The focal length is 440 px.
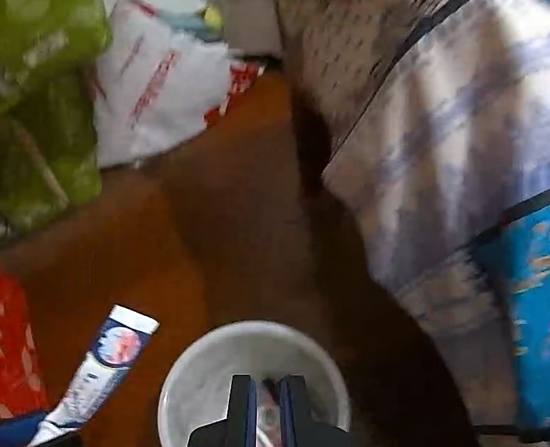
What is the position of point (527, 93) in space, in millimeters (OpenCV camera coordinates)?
(125, -68, 188)

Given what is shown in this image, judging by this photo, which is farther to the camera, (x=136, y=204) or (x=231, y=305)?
(x=136, y=204)

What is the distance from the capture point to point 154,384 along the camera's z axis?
605 millimetres

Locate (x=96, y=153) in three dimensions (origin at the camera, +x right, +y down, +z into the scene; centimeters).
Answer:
(-34.4, -14.4, 80.3)

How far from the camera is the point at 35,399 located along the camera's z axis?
55.8 centimetres

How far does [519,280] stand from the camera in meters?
0.20

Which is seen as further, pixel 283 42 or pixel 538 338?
pixel 283 42

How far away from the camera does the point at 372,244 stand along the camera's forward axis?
293 mm

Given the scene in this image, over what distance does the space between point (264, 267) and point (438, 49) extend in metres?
0.51

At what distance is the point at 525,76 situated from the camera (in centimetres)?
18.7

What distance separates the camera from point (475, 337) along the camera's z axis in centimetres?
24.4

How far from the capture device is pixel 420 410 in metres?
0.54

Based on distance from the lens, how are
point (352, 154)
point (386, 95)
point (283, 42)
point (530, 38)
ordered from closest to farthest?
point (530, 38) → point (386, 95) → point (352, 154) → point (283, 42)

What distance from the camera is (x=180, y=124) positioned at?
0.82 meters

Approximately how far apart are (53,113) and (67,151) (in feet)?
0.27

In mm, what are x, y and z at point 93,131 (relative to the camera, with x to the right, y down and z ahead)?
(-344, -185, 786)

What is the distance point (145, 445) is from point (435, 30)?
60.8 centimetres

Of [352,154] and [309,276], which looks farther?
[309,276]

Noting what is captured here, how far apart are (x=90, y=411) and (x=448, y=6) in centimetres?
29.0

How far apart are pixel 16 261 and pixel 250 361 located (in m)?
0.55

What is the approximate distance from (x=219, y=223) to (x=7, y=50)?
0.44 meters

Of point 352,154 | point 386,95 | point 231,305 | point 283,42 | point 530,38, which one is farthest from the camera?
point 231,305

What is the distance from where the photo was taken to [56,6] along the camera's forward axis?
0.43 m
